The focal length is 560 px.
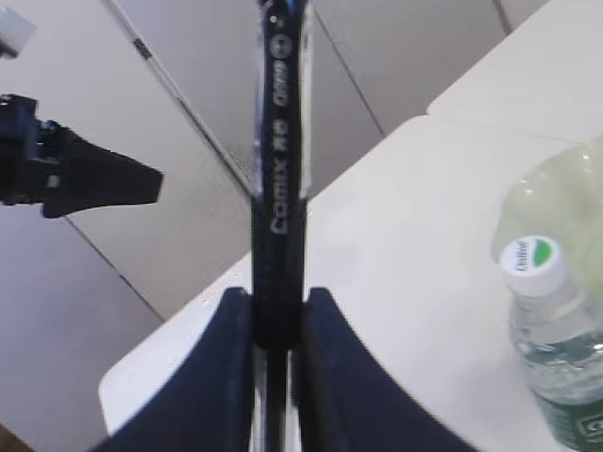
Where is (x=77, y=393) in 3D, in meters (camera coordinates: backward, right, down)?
(-1.422, -0.554, 0.414)

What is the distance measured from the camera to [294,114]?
0.087 metres

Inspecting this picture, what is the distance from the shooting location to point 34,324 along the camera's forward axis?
1.315 m

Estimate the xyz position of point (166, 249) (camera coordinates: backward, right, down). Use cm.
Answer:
(-141.0, -33.7, 5.9)

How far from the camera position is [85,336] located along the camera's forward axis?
4.584 ft

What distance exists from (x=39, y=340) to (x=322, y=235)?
0.885m

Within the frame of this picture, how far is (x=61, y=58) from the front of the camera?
3.701ft

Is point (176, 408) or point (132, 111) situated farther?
point (132, 111)

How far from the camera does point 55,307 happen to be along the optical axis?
133.7 cm

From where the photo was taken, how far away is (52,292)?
1.323m

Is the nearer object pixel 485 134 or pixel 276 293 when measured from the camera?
pixel 276 293

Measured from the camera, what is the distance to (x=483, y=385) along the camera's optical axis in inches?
19.15

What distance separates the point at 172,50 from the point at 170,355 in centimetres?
74.6

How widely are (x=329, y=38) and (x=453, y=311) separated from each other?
1.041 metres

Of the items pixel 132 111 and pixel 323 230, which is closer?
pixel 323 230

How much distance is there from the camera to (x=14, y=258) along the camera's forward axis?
125.4 centimetres

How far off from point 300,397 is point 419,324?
1.583ft

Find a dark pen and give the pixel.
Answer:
(283, 104)
